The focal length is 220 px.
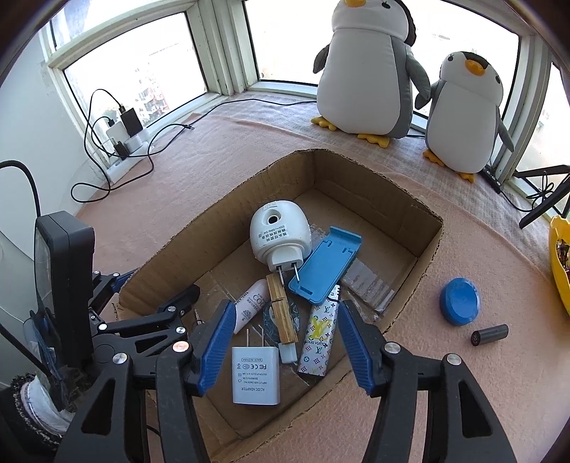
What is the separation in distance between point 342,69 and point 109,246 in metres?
0.47

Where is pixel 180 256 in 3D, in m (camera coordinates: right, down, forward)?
(-0.099, 0.009, 0.191)

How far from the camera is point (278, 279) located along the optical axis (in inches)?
7.03

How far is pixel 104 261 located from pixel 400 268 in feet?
1.31

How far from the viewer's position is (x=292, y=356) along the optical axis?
0.16 meters

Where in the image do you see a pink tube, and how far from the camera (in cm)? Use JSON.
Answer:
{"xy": [251, 303], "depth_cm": 17.9}

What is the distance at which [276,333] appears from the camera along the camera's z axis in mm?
171

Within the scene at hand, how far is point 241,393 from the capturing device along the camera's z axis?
13.4 centimetres

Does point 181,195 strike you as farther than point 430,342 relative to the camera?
Yes

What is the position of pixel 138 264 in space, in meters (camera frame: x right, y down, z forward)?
(-0.195, 0.022, 0.245)

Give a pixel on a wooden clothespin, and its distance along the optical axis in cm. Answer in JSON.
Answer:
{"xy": [282, 311], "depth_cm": 16.4}

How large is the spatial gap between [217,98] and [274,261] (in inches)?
24.14

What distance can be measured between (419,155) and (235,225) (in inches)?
12.57

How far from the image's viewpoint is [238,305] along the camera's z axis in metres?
0.18

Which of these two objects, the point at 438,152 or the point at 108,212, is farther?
the point at 108,212

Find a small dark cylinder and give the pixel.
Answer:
[490,334]

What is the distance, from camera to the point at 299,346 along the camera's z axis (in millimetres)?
171

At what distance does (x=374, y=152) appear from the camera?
30.8 cm

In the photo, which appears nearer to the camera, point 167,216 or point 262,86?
point 167,216

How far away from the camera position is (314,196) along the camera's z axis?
0.26 meters

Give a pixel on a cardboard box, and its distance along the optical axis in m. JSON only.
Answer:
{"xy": [433, 246], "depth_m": 0.151}

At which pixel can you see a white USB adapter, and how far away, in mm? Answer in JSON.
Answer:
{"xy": [255, 374], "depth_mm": 141}

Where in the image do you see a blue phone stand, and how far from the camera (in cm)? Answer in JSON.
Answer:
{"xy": [326, 265], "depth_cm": 19.6}
